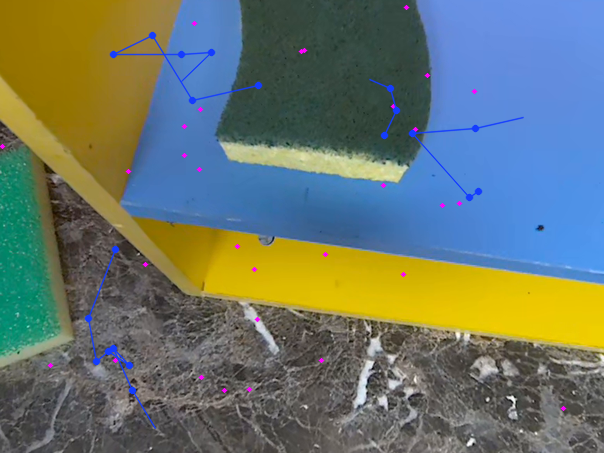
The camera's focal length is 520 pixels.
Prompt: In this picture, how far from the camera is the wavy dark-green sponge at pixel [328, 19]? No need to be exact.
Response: 186 millimetres

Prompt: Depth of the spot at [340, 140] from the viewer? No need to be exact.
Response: 175 millimetres

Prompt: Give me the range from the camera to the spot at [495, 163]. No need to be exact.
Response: 192 millimetres

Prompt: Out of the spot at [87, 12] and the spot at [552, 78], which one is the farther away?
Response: The spot at [552, 78]

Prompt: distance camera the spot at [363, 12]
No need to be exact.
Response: 187 millimetres

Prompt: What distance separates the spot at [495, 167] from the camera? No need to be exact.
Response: 191 millimetres

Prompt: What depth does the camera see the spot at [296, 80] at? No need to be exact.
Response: 181 millimetres

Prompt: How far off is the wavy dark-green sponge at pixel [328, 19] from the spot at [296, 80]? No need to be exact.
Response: 26 millimetres

